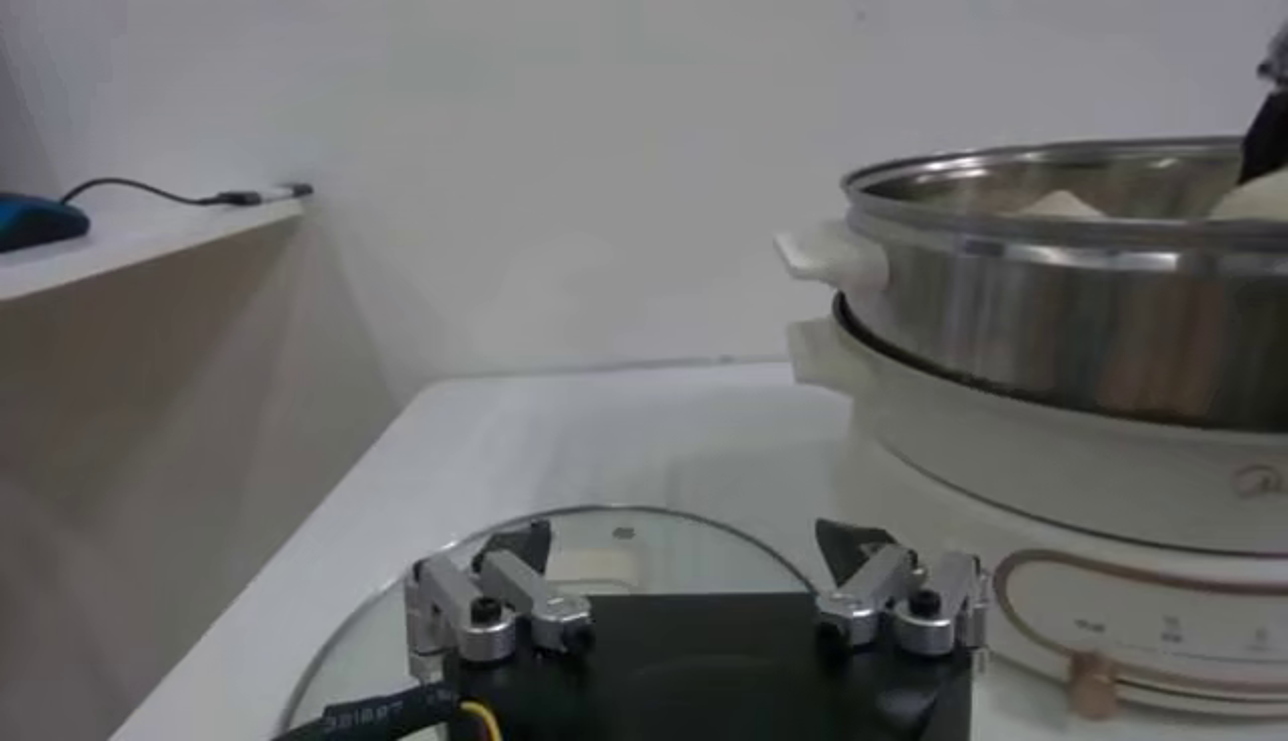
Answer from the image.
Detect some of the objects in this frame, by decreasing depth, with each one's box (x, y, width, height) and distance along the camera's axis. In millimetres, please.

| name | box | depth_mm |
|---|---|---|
| blue computer mouse | [0, 193, 91, 61] | 449 |
| white electric cooker | [789, 300, 499, 417] | 265 |

